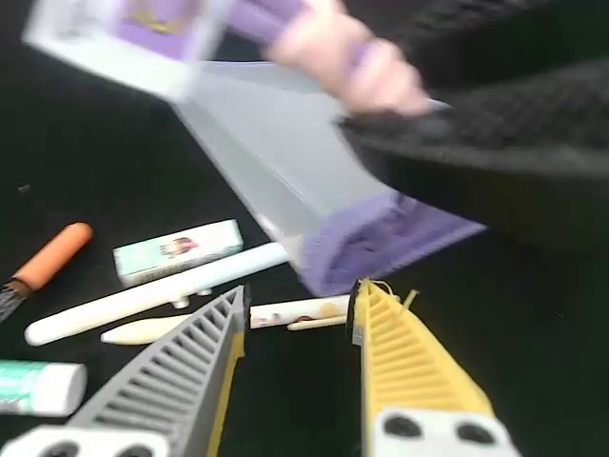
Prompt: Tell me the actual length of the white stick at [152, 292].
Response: 132 millimetres

